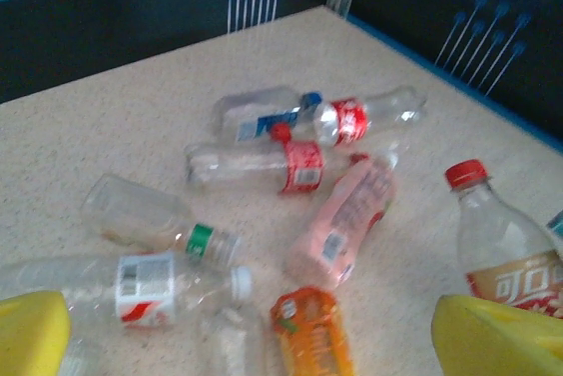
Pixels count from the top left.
Which side of the gripper, from the camera's view, would a correct description put the orange-labelled bottle near (318, 352) on, right or left?
right

For the shortest reach from an image edge to the red-capped bottle near (508, 253), should the arm enter from the right or left edge?
right

As the camera sees it, on which side, left or right, is the orange-labelled bottle near (318, 352) free to be touched without a sideways swipe also catching the red-capped bottle near (508, 253)?
left

If the image is revealed gradually from the bottom up, which of the red-capped bottle near (508, 253) or the orange-labelled bottle near (318, 352) appears last?
the red-capped bottle

